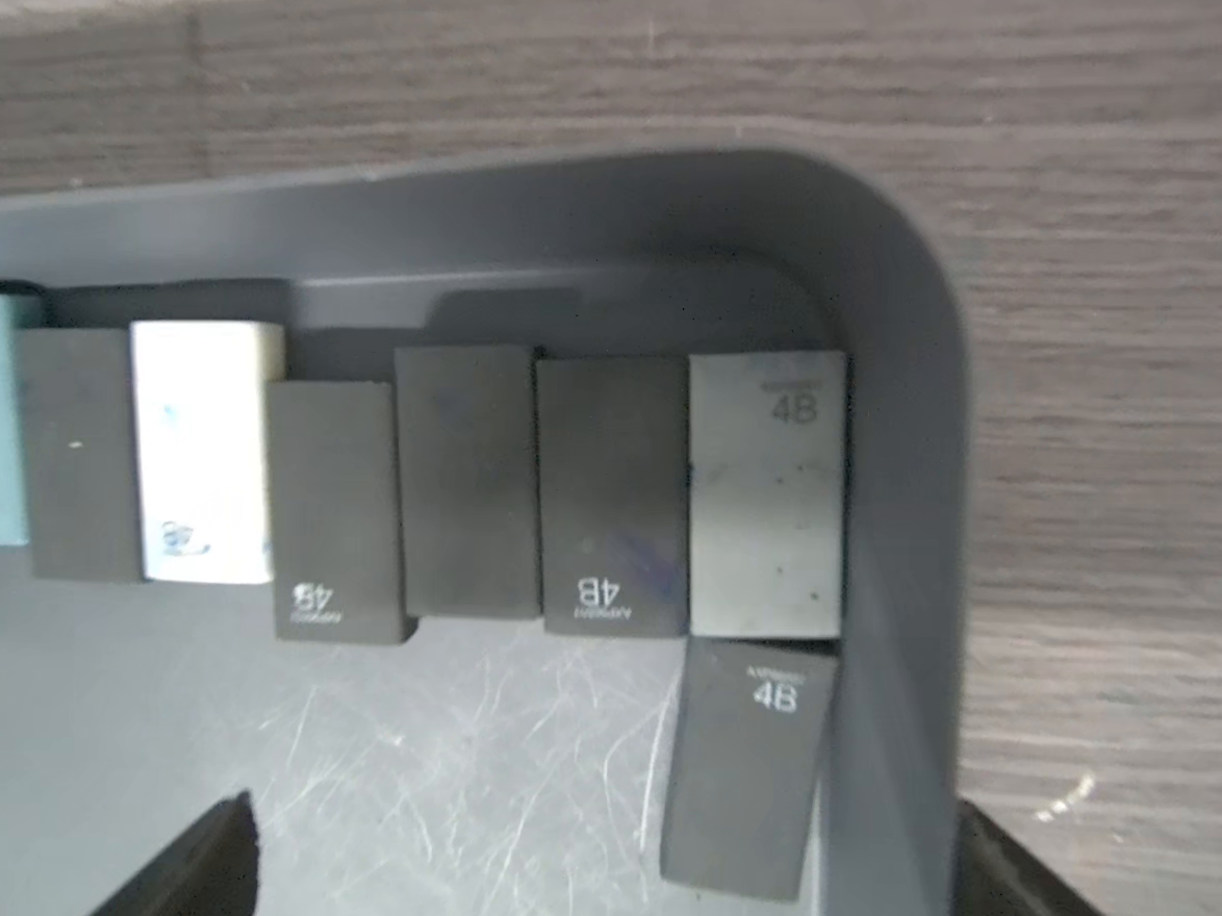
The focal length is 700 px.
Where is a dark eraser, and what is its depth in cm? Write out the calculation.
Pixel: (609, 405)
Edge pixels: (612, 359), (612, 634)
Apparent span = 634 - 359 = 275 px
Physical span ≈ 4.3 cm
Distance = focal length · physical span / apparent span = 700 · 4.3 / 275 = 10.9 cm
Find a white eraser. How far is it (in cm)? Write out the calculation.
Pixel: (206, 365)
Edge pixels: (207, 321), (207, 582)
Apparent span = 582 - 321 = 261 px
Physical span ≈ 4.4 cm
Distance = focal length · physical span / apparent span = 700 · 4.4 / 261 = 11.8 cm
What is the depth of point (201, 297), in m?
0.133
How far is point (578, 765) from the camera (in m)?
0.135
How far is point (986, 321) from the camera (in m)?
0.115
